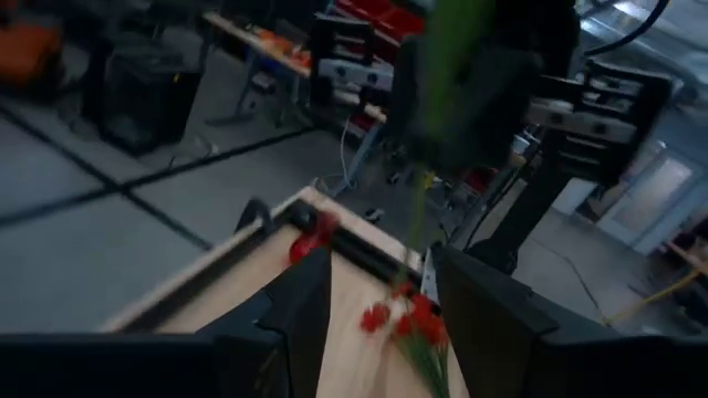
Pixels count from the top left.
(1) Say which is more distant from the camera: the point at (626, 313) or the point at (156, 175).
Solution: The point at (626, 313).
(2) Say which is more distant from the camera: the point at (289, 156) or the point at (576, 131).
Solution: The point at (289, 156).
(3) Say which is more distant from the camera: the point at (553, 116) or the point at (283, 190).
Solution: The point at (283, 190).
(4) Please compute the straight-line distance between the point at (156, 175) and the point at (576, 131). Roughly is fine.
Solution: About 2.3 m.
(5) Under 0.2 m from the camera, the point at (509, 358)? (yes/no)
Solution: Yes.
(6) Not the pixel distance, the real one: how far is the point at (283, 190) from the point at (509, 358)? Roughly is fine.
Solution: About 2.7 m.
